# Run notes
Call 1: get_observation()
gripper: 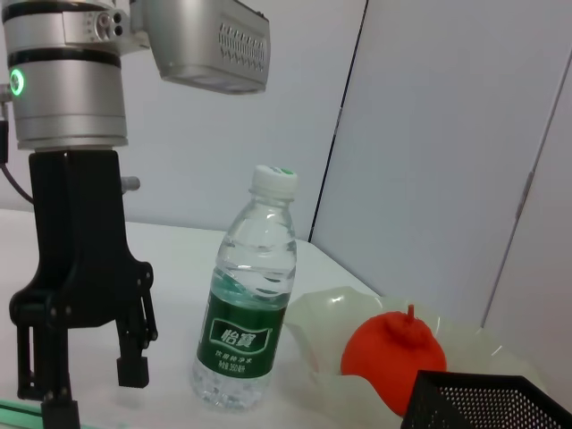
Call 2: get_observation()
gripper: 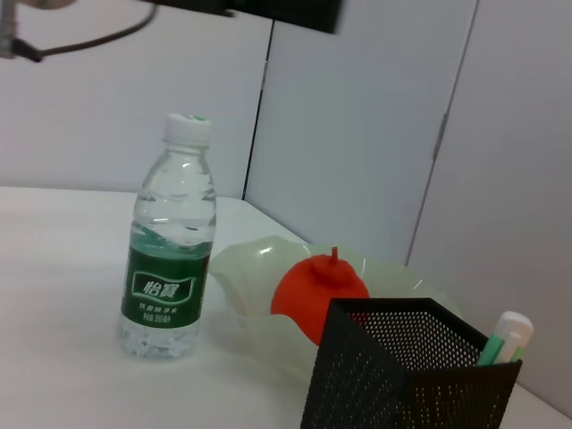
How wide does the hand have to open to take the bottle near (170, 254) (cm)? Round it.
Around 6 cm.
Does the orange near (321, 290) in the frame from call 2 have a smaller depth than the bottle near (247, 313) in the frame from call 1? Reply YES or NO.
NO.
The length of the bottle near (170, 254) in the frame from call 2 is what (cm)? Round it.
Around 18 cm.
